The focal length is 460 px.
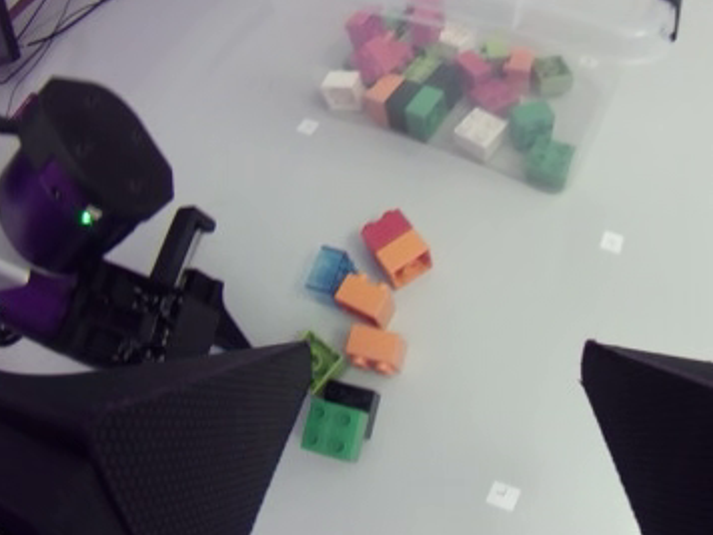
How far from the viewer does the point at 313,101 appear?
42.1 centimetres

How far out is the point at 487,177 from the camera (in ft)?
1.124

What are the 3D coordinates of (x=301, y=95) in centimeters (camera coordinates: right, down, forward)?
(-6.0, -16.8, 42.9)

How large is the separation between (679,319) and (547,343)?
3.97 inches

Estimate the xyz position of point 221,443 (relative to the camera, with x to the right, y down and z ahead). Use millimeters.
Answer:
(-24, 30, 71)

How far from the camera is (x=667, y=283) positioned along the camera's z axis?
27.2 centimetres

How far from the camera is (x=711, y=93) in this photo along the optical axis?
32.5 centimetres

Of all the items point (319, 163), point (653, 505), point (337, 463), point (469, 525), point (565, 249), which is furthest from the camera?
point (319, 163)

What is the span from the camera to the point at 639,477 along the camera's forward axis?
6.7 cm

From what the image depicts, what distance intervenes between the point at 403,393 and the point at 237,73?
1.270ft

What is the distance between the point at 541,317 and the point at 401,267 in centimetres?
10.1

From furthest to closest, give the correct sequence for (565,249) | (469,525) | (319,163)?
1. (319,163)
2. (565,249)
3. (469,525)

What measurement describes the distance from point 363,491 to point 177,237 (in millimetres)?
193

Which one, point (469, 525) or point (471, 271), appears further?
point (471, 271)

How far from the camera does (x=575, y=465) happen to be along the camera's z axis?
0.243 m

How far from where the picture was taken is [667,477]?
58 millimetres

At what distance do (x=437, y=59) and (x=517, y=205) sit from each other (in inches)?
5.11

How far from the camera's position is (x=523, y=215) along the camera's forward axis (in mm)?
322

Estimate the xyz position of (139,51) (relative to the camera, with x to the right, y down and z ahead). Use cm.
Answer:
(-33.6, -30.1, 56.2)

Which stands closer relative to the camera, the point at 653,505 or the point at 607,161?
the point at 653,505

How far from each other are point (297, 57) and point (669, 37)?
0.388 metres

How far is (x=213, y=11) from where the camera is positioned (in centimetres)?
55.8
